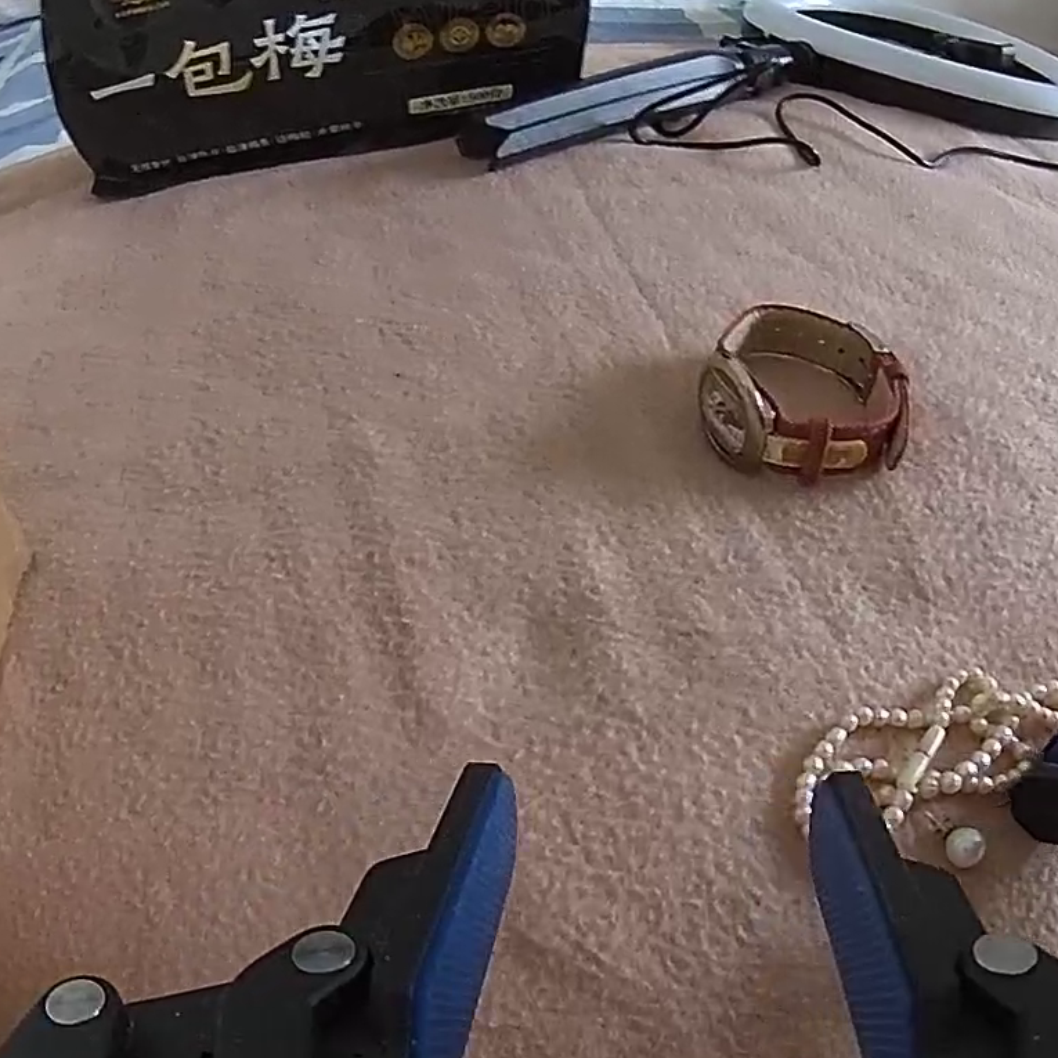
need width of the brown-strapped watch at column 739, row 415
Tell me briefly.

About 2.2 inches.

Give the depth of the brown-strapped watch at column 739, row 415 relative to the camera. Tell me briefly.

Estimated at 8.7 inches.

